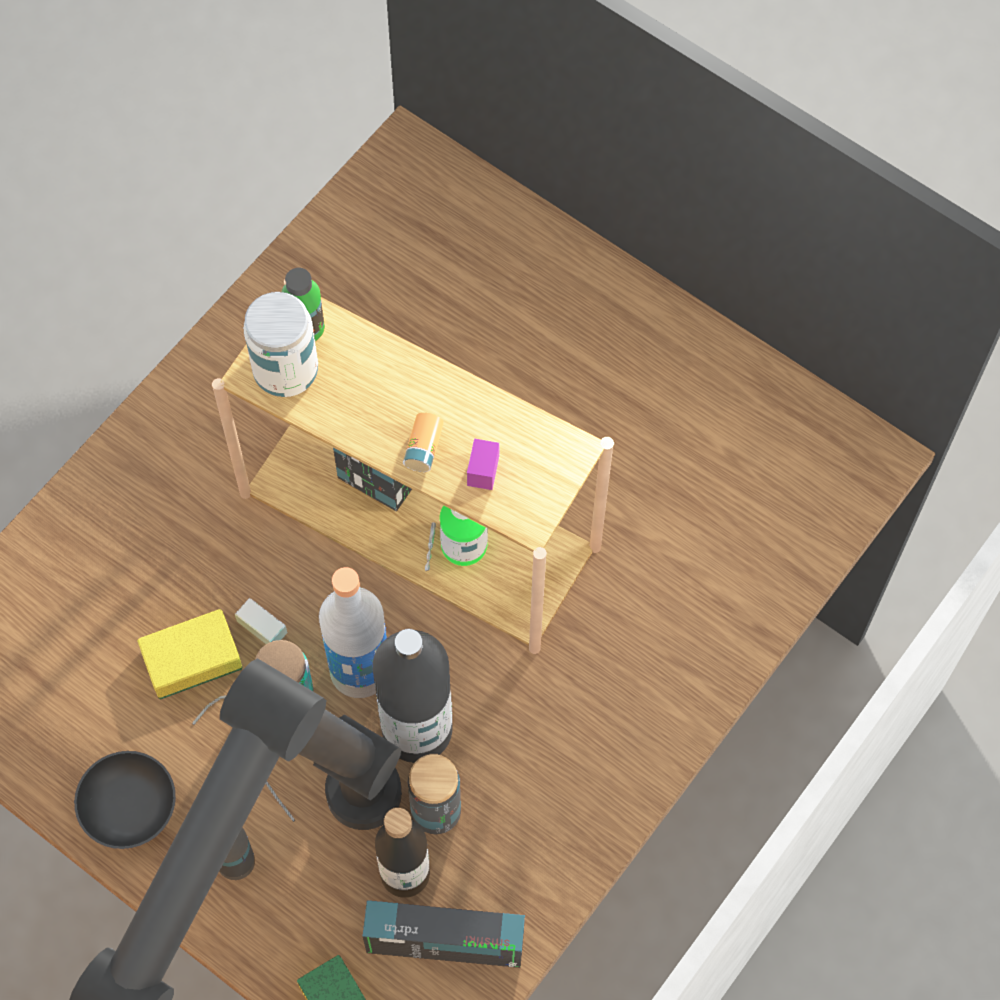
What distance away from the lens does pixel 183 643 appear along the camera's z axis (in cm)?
269.0

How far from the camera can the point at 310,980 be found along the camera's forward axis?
252.4 centimetres

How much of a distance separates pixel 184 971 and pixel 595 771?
0.935 meters

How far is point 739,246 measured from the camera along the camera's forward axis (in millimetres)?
2761

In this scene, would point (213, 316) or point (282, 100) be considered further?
point (282, 100)

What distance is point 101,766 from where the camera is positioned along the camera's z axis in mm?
2644

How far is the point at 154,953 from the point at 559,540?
89.0cm

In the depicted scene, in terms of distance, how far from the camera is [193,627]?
2699 millimetres

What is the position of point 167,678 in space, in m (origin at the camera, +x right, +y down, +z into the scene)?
(-0.411, 0.221, 2.672)

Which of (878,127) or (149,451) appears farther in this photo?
(878,127)

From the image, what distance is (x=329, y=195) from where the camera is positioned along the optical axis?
3.005 m

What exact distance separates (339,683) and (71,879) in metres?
0.881

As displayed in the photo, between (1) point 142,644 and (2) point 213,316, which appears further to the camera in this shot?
(2) point 213,316

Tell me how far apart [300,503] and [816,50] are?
1.662 meters

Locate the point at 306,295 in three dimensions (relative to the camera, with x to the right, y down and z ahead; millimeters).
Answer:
(-221, -234, 2472)

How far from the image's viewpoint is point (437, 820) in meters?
2.572

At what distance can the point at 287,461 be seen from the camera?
9.283 ft

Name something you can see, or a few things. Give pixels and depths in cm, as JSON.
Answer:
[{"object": "sponge", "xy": [190, 654], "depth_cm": 268.5}]
